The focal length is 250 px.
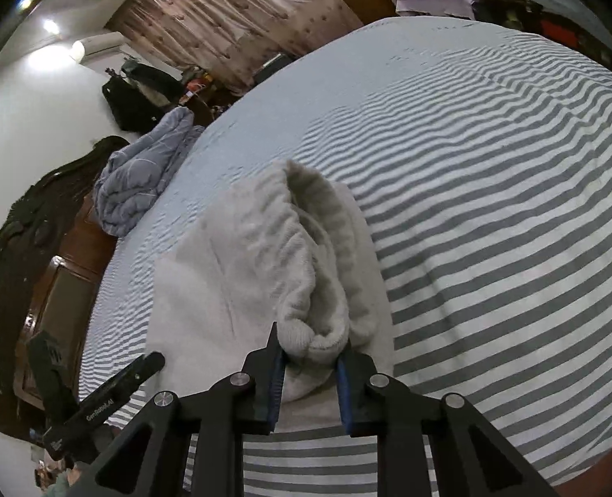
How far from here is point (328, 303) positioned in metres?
0.107

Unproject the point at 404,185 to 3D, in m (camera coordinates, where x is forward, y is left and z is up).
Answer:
(0.222, -0.093, 0.061)

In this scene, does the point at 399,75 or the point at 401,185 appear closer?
the point at 401,185

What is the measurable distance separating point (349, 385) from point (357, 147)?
28.6cm

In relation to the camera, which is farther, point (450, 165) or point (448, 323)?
point (450, 165)

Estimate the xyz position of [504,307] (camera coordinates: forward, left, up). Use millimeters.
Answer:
(118, -123, -34)

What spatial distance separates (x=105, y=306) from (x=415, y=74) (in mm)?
1119

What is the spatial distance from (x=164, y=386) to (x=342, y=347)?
0.211 m

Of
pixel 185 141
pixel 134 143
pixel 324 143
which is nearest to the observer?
pixel 324 143

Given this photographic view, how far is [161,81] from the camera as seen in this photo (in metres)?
1.675

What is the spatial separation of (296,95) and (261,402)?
2.243 ft

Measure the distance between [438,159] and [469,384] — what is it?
0.199m

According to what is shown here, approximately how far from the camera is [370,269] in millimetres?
174

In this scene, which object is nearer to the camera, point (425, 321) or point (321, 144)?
point (425, 321)

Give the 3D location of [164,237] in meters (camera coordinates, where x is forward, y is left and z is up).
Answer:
(0.555, 0.348, 0.033)

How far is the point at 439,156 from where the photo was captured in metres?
0.214

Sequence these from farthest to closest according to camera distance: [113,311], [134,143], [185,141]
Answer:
[185,141] → [134,143] → [113,311]

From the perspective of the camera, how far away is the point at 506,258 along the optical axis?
0.432 feet

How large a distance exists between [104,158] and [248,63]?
7.548 feet

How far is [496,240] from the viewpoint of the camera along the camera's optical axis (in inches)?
5.60

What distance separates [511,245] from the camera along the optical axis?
5.24 inches

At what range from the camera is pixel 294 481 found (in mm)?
122

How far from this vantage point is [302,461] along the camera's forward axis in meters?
0.130
